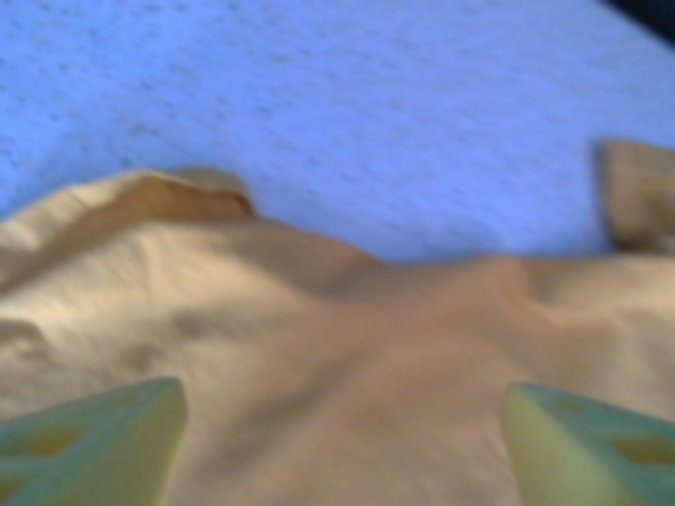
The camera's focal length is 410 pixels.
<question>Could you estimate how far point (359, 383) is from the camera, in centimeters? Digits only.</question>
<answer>20.9</answer>
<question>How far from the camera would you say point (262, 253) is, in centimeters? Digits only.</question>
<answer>19.7</answer>
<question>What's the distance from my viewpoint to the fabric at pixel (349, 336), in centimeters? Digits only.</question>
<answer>20.8</answer>
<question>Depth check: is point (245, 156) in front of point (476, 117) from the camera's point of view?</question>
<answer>yes</answer>
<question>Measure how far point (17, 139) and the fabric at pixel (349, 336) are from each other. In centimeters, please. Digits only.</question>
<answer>18.4</answer>
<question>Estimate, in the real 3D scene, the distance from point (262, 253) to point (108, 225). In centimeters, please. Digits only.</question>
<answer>6.9</answer>
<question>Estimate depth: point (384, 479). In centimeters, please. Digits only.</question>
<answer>21.1</answer>
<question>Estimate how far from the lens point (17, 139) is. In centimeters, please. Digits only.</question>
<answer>19.0</answer>
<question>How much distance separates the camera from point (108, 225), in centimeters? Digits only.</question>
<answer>18.3</answer>
